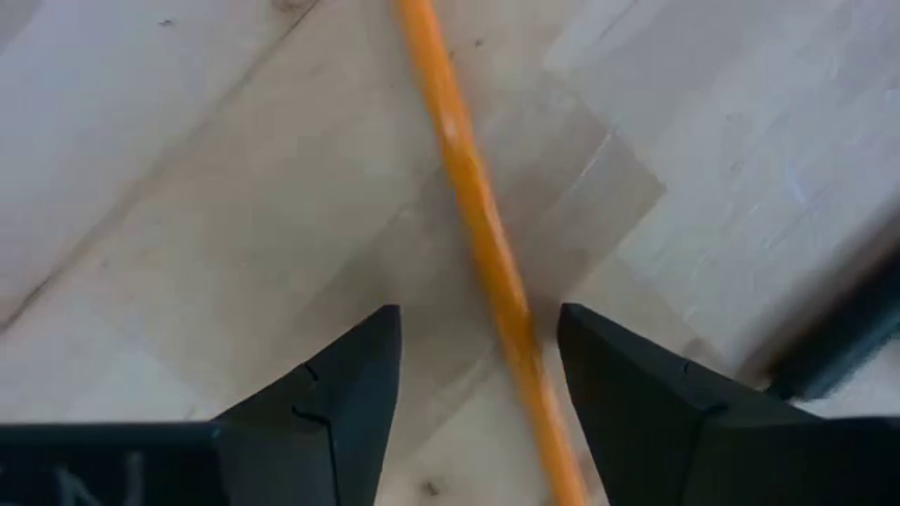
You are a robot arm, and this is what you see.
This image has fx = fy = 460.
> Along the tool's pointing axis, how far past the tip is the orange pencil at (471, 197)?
Around 5 millimetres forward.
